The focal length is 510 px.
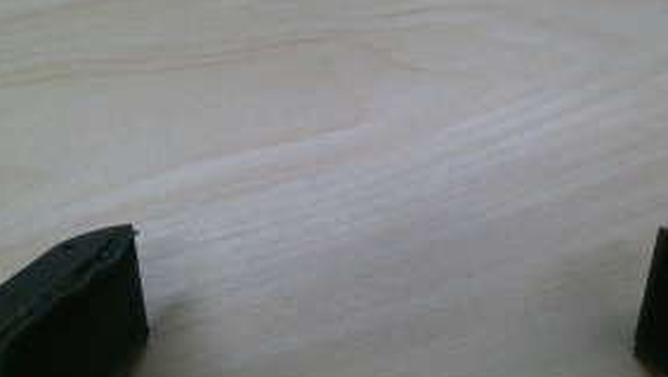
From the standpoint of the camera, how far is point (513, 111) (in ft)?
0.40

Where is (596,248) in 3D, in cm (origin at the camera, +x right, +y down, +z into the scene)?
(5.5, 1.3, 10.5)

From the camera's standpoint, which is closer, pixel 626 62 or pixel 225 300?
pixel 225 300

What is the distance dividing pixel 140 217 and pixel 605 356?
98 millimetres

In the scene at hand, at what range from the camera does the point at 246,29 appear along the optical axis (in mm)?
137

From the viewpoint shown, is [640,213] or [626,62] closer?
[640,213]

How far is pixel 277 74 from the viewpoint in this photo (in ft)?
0.42

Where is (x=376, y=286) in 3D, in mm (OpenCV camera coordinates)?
(9, 20, 102)

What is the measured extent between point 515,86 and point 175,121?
8.2cm

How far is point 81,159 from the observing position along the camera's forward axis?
0.12 meters

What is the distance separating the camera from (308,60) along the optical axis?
132 mm

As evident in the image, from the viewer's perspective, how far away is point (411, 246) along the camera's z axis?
0.347ft

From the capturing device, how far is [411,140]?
0.12 metres

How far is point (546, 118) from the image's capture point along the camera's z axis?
121 millimetres

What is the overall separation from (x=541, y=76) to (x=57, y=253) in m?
0.11

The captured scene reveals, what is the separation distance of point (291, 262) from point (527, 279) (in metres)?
0.05

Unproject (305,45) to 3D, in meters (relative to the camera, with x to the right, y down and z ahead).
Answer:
(-0.007, -0.036, 0.134)

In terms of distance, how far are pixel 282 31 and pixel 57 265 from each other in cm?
8.7

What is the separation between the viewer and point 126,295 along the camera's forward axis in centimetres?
7.9

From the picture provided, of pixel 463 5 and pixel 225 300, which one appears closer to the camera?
pixel 225 300

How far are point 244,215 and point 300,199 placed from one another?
0.041 feet
